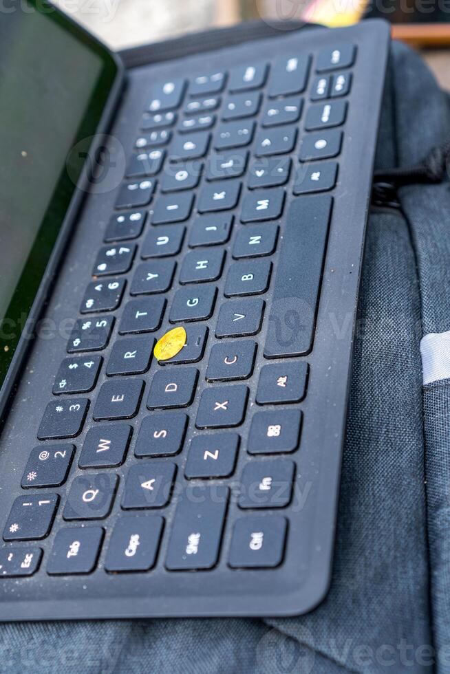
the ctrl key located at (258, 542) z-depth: 0.27 meters
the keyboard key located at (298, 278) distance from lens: 0.32 meters
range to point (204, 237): 0.34 meters
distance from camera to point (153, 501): 0.29 meters
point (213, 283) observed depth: 0.33 meters
